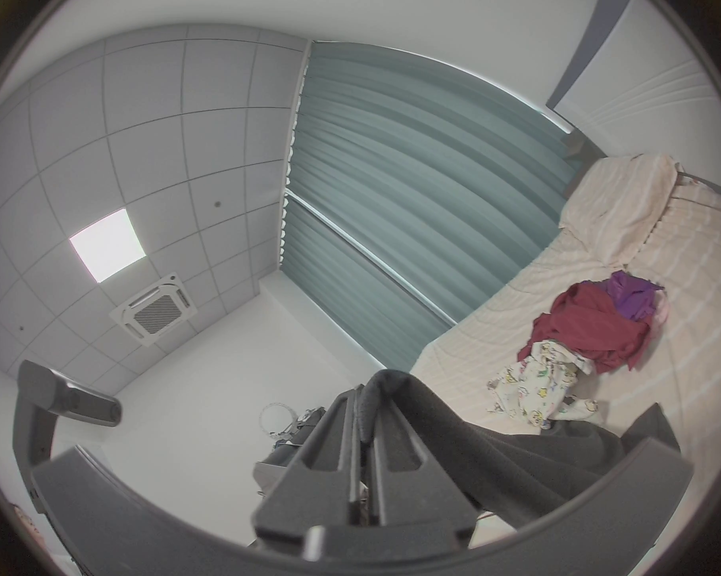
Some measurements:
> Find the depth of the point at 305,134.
About 1.839 m.
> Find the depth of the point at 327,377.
About 3.018 m.
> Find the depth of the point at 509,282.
About 1.138 m.
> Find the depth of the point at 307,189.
About 2.247 m.
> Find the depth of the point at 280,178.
About 2.300 m.
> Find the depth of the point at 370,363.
About 3.097 m.
